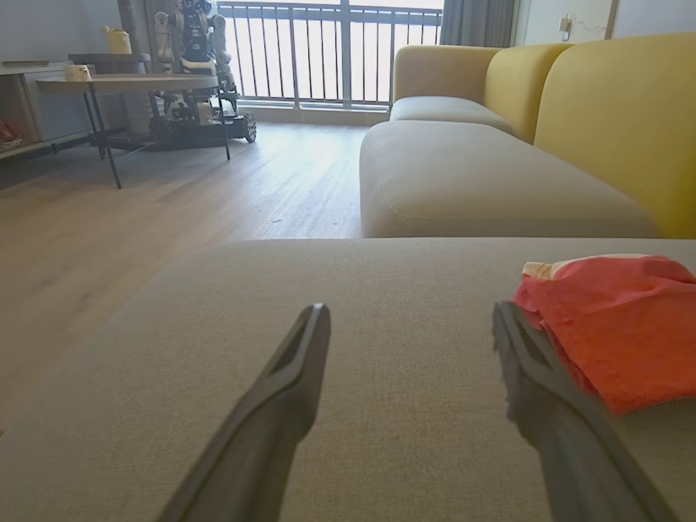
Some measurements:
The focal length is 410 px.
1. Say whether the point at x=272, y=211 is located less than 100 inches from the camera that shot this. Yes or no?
Yes.
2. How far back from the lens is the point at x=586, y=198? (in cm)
Around 77.4 centimetres.
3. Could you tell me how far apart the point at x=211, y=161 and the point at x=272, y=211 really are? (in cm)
Approximately 96.1 centimetres.
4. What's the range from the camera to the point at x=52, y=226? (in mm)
Looks like 1703 millimetres.
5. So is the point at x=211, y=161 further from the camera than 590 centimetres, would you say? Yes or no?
No.
